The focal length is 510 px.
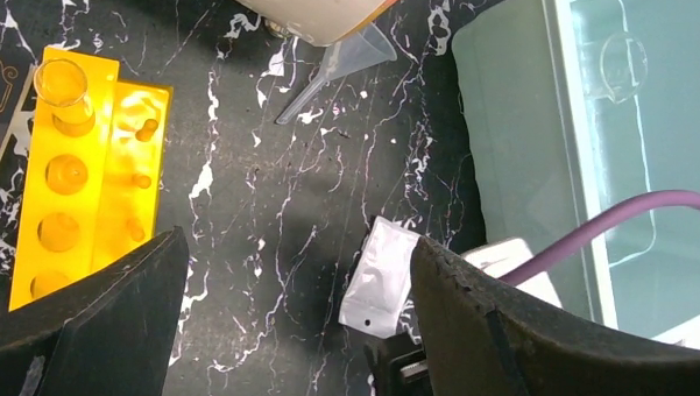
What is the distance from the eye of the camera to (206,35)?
1.222 feet

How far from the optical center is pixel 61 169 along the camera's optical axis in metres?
0.257

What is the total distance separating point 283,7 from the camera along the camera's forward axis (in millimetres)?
268

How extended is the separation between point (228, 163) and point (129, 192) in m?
0.078

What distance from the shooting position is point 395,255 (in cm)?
45.1

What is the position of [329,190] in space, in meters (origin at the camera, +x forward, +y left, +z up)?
(0.424, 0.018, 0.007)

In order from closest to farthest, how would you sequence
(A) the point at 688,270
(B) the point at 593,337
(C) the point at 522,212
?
1. (B) the point at 593,337
2. (C) the point at 522,212
3. (A) the point at 688,270

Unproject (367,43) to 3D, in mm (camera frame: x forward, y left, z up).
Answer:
(427, -14, 131)

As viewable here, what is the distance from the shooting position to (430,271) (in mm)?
128

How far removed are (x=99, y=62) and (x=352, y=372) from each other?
32.2cm

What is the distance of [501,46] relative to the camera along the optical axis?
1.299ft

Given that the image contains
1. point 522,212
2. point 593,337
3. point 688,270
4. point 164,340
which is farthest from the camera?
point 688,270

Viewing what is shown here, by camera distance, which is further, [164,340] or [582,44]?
[582,44]

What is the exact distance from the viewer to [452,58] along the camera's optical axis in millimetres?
469

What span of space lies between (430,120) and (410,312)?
6.89 inches

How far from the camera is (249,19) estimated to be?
1.267 ft

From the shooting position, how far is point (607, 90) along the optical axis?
0.535 metres

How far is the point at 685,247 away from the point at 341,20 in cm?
42.8

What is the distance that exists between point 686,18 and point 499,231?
244 millimetres

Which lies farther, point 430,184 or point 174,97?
point 430,184

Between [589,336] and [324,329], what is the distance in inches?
14.41

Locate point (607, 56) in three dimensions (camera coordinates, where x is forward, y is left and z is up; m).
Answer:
(0.523, -0.257, 0.142)

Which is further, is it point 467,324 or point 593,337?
point 467,324
